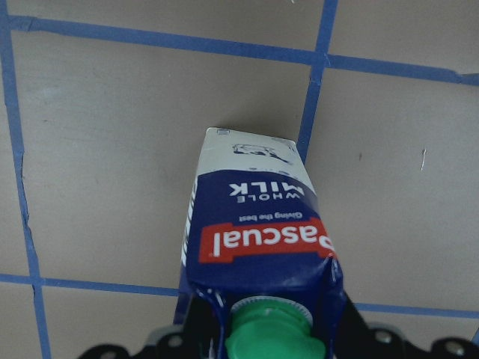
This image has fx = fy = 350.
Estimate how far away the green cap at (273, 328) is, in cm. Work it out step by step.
Physical span ~ 3.0 cm
Endpoints: (230, 328), (311, 328)
Span in the image = 311 - 230 = 81 px
Depth = focal length * physical span / span in the image = 350 * 3.0 / 81 = 13.0 cm
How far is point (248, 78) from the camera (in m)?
0.271
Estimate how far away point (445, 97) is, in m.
0.278
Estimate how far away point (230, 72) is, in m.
0.269
